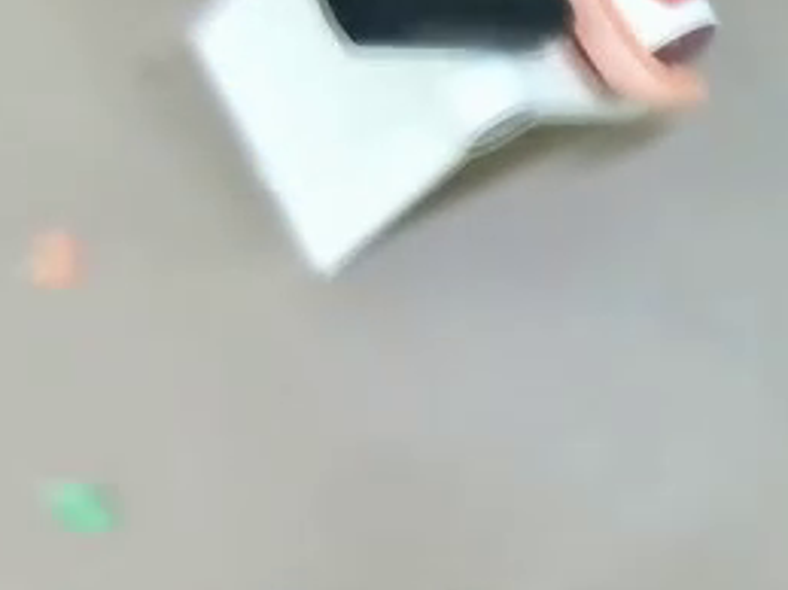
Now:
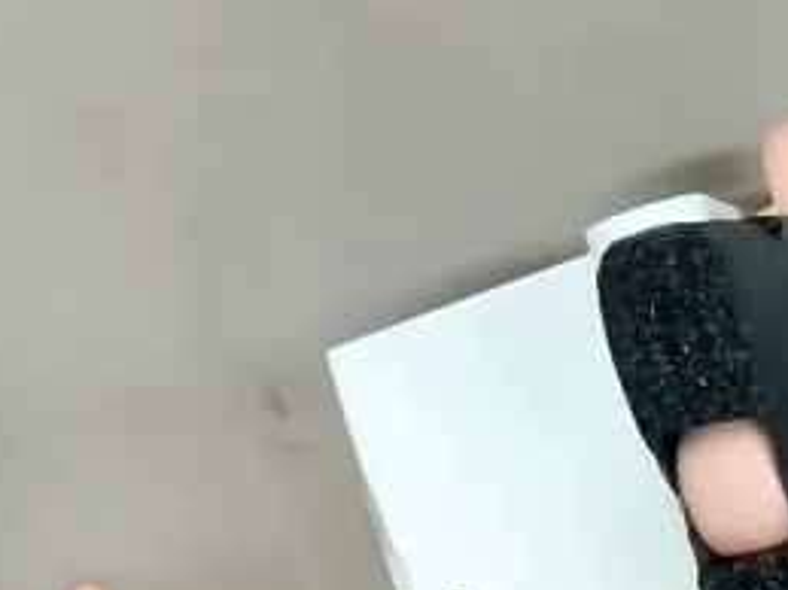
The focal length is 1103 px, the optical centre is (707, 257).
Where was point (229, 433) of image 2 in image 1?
[134, 105]
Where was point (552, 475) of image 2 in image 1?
[322, 43]
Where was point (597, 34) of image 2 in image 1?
out of view
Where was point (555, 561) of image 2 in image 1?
[337, 103]
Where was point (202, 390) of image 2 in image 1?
[112, 83]
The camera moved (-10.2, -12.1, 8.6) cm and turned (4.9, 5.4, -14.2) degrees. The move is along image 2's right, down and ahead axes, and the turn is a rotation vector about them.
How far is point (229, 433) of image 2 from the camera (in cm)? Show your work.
Match in image 1: (134, 105)
Lens distortion: too large to triangulate
Depth by eye ~ 25.6 cm
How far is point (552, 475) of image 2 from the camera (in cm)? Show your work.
Match in image 1: (322, 43)
Lens distortion: too large to triangulate
Depth by eye ~ 24.3 cm
